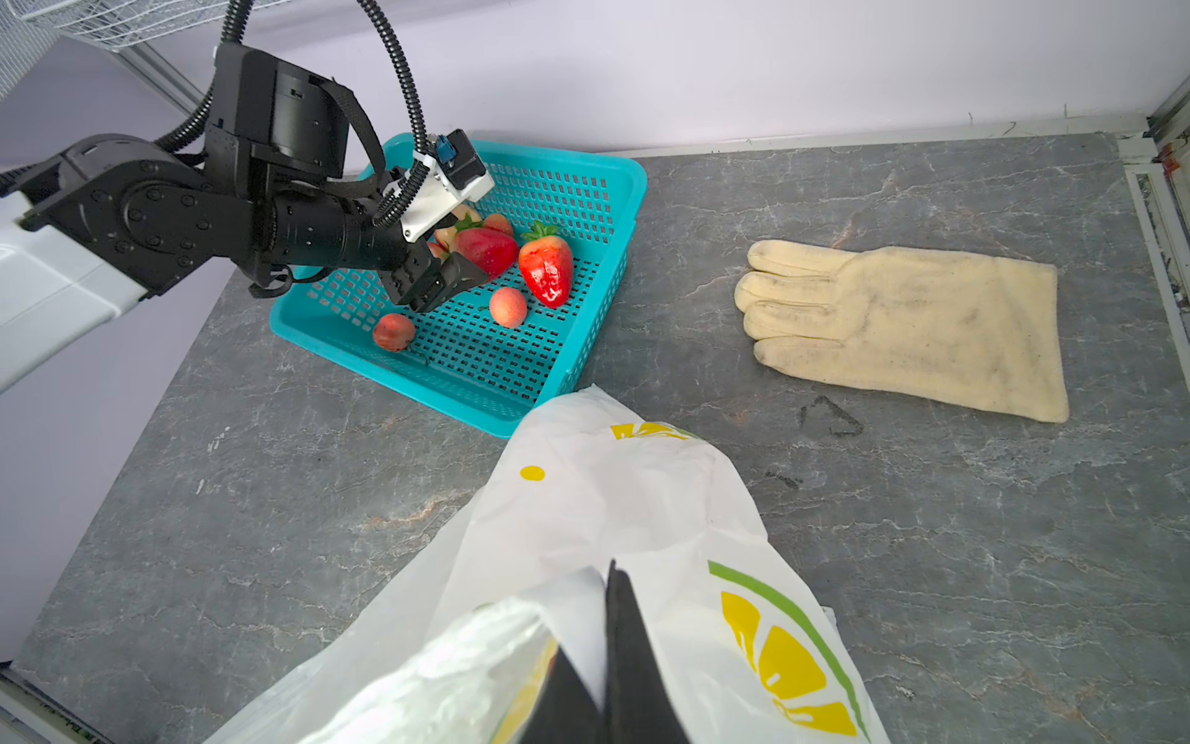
- To have a horizontal scan of the image reach the beige glove only after the strawberry @ (547,259), should it begin at the left or right edge?
A: right
B: left
- B: left
- To centre the beige glove, which direction would be productive to pan, left or right?
A: left
B: right
- B: right
- If the beige glove and the strawberry @ (547,259) were moved into a crowded drawer, which would need the smaller clear patch, the strawberry @ (547,259) or the beige glove?
A: the strawberry
B: the beige glove
- A: the strawberry
- Is the strawberry @ (547,259) less likely than the beige glove to fit entirely within the robot hand?
A: yes
B: no
- B: no
